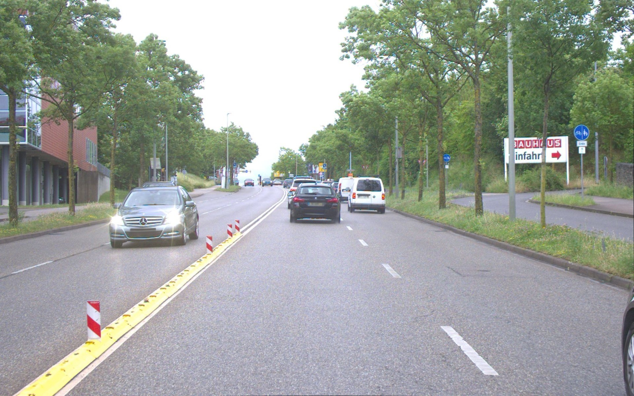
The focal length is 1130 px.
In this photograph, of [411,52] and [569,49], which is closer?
[569,49]

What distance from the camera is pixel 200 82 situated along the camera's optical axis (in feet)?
218

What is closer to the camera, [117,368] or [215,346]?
[117,368]

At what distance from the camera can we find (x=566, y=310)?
1380 centimetres

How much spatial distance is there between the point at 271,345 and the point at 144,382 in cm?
198

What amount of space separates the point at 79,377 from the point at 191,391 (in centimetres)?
96

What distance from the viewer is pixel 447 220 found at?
1630 inches

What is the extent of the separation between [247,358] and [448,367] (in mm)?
1750

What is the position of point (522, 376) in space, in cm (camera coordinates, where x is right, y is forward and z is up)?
(166, 903, -145)

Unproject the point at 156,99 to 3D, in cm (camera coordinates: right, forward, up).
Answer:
(-775, 5545, 463)

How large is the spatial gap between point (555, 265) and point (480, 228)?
12.5 m

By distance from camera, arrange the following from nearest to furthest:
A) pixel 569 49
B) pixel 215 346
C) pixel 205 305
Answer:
pixel 215 346 → pixel 205 305 → pixel 569 49

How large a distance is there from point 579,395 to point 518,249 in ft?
58.9

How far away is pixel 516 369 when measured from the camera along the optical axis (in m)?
9.35

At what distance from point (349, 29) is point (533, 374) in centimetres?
3967

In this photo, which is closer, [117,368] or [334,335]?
[117,368]

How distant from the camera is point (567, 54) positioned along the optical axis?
87.6 feet

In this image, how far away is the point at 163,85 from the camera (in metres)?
56.1

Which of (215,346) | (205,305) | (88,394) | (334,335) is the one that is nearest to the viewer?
(88,394)

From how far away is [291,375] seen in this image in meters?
8.83

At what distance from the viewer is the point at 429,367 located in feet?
31.0

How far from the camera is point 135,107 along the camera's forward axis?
2206 inches

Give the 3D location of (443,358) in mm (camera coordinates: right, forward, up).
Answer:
(1124, 9855, -1423)
